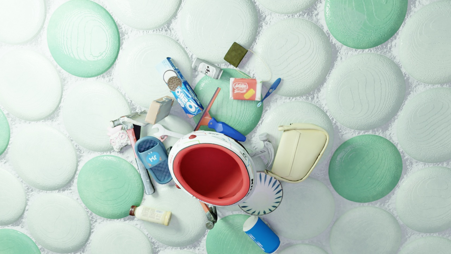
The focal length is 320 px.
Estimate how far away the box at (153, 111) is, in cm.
110.2
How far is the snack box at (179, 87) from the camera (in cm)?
115.8
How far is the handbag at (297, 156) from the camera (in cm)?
116.9
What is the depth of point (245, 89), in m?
1.13
